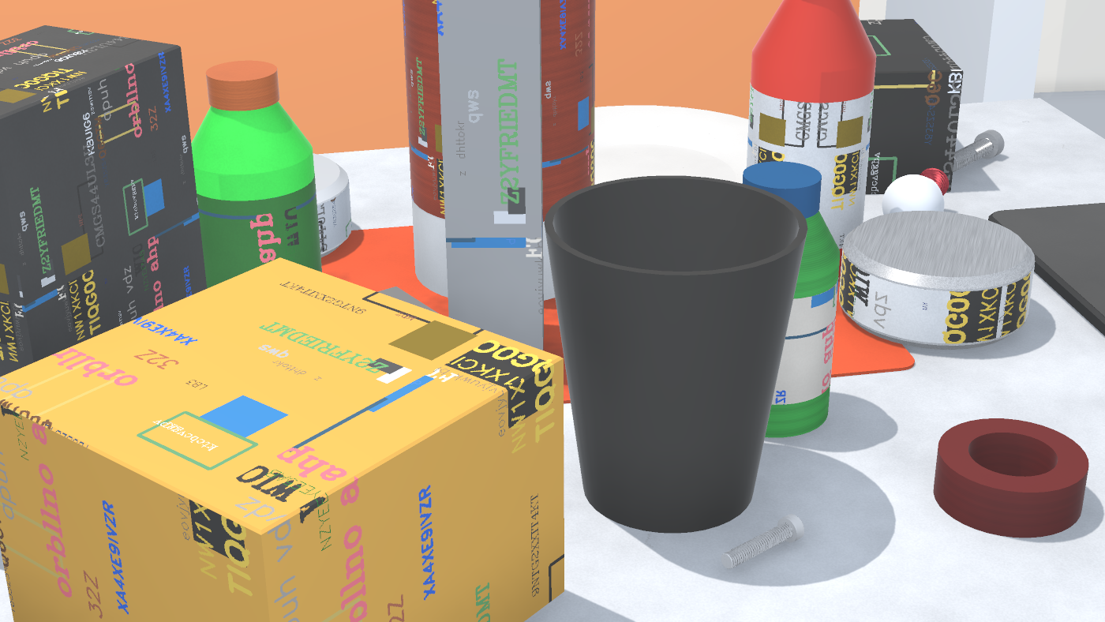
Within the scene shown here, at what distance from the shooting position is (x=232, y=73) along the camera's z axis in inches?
26.91

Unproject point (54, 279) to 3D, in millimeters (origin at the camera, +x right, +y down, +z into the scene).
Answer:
(-166, -10, 539)

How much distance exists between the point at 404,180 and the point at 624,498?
37.4cm

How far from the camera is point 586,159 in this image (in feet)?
2.47

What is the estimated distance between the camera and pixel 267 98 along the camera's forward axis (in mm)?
683

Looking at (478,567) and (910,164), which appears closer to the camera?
(478,567)

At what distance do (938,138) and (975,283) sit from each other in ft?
0.64

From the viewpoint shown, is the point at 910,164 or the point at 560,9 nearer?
the point at 560,9

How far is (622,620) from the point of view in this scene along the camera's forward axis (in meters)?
0.54

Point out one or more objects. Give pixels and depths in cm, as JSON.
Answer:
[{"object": "cup", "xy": [672, 340], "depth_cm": 53.9}]

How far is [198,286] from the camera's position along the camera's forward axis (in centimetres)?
61.0

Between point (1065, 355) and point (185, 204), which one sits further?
point (1065, 355)

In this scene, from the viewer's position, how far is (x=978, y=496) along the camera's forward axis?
1.900 ft

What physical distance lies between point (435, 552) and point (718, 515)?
0.14m

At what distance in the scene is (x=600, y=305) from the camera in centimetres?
54.2

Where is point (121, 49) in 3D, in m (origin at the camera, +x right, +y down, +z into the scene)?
(-0.152, -0.092, 0.570)

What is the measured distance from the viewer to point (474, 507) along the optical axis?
1.625 ft

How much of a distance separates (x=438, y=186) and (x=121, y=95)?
0.701 ft
